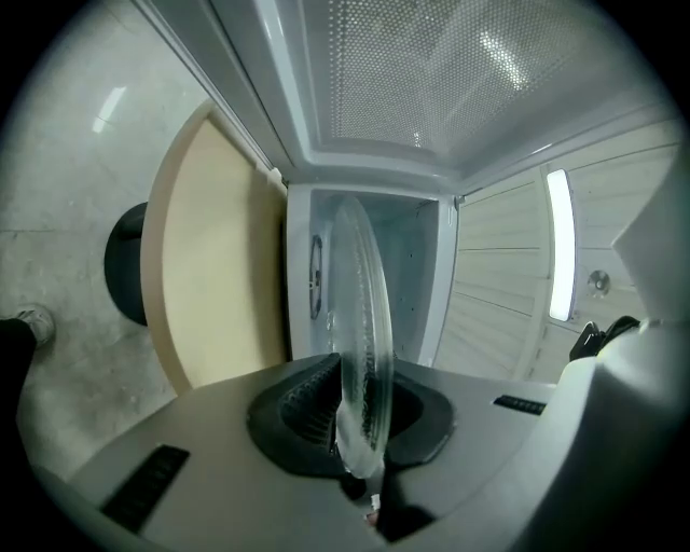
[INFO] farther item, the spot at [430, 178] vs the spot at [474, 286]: The spot at [474, 286]
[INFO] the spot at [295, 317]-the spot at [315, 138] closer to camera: The spot at [315, 138]
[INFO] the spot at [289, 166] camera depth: 5.5 in
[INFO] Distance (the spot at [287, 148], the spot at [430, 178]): 6.1 in
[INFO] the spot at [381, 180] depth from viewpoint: 6.8 in
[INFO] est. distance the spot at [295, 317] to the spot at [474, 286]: 111.0 in
